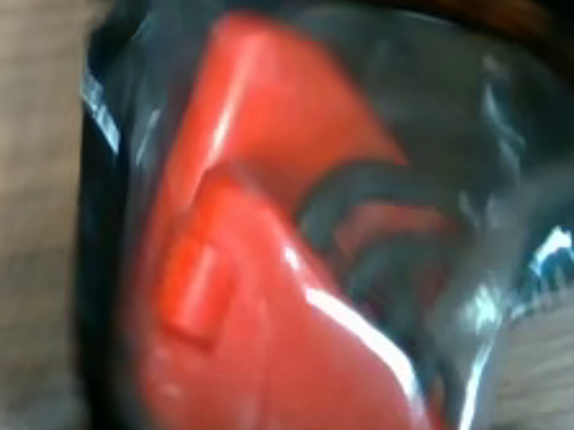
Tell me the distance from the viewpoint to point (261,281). The distance from the camera to point (261,281) is 81 mm.
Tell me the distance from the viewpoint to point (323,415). The distance from the camera to point (323,415) is 81 mm.
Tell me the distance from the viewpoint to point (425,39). The distance from the camera to point (425,39) is 91 mm.
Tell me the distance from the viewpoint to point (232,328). The distance from the camera to point (232,328) is 80 mm.
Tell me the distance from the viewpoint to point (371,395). The distance from the camera to point (371,395) is 82 mm.
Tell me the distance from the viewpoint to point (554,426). The distance from the camera to point (554,426) is 126 mm.
